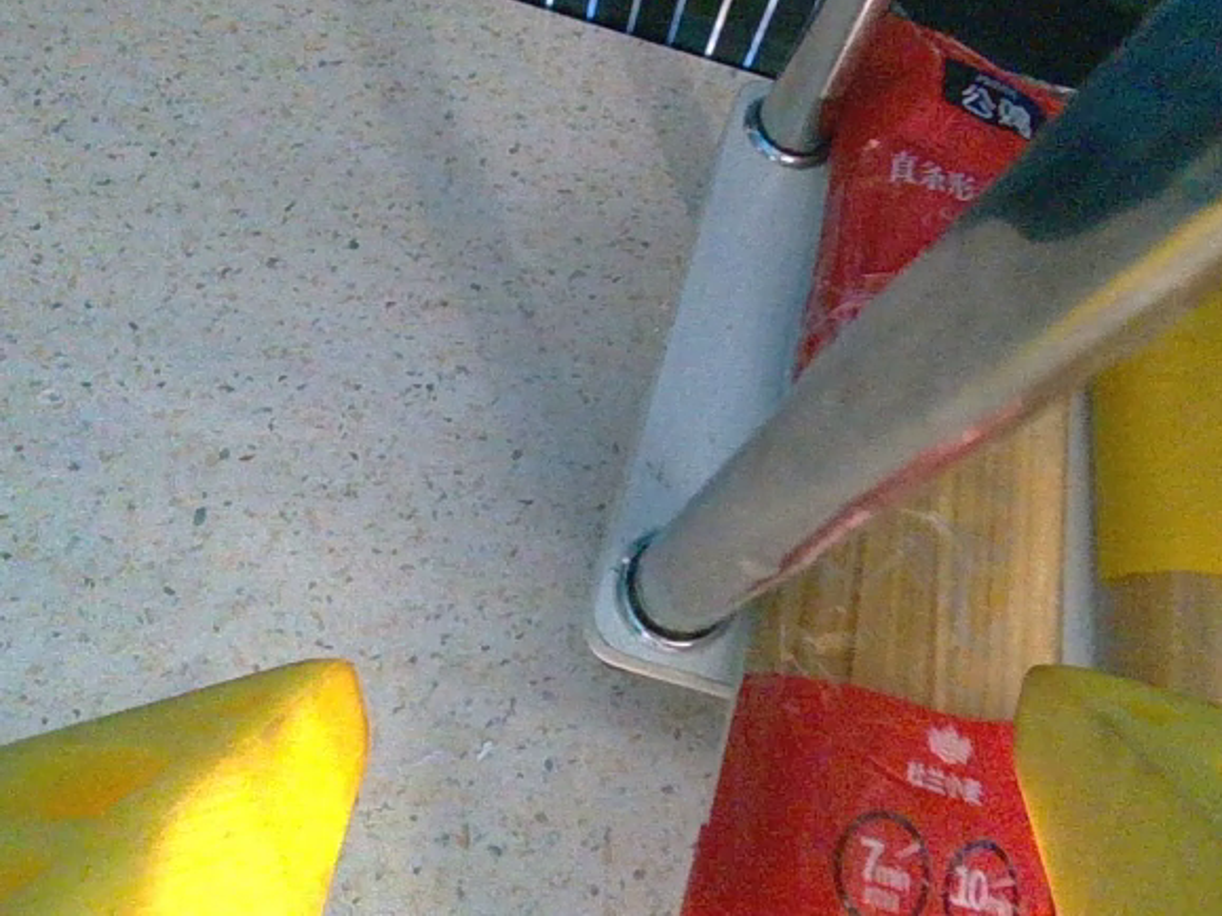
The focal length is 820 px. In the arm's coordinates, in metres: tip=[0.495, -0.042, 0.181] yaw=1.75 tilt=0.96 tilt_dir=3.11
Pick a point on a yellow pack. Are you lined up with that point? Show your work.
Yellow pack: at (1220, 456)
Going straight down, the gripper lands at: (526, 770)
Offset right in the image ≈ 0.176 m
Offset up in the image ≈ 0.081 m
Image right, in the arm's axes = (cos(yaw), sin(yaw)) = (cos(1.75), sin(1.75)) = (-0.178, 0.984)
Image up, in the arm's axes = (-sin(yaw), cos(yaw)) = (-0.984, -0.178)
Move = offset right * image right + offset up * image up = 0.176 * (-0.178, 0.984) + 0.081 * (-0.984, -0.178) = (-0.111, 0.159) m
New position = tip + move = (0.495, -0.042) + (-0.111, 0.159) = (0.384, 0.117) m
Length of the move = sqrt((-0.111)^2 + 0.159^2) = 0.194 m
Lined up (within 0.02 m)? 0.194 >= 0.02, so no
